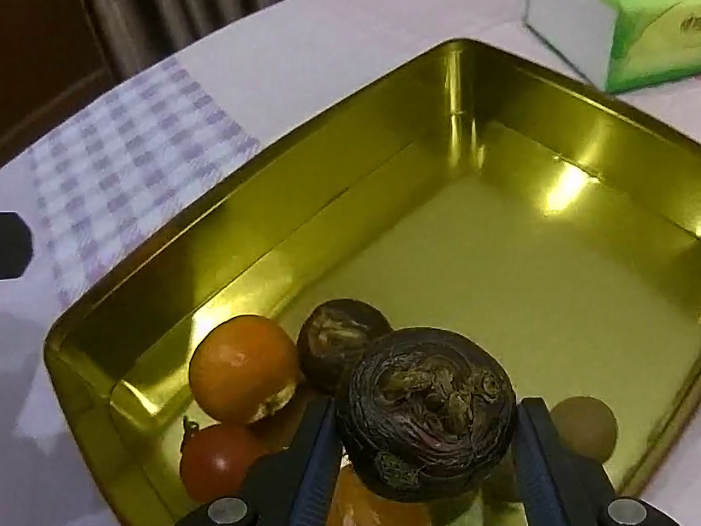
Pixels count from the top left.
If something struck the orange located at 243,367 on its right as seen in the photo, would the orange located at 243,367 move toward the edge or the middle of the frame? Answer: the edge
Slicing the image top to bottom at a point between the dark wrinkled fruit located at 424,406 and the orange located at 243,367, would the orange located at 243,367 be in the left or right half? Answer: left
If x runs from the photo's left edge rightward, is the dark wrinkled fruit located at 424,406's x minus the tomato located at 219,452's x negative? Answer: no
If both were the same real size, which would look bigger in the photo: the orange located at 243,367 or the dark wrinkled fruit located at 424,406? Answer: the dark wrinkled fruit
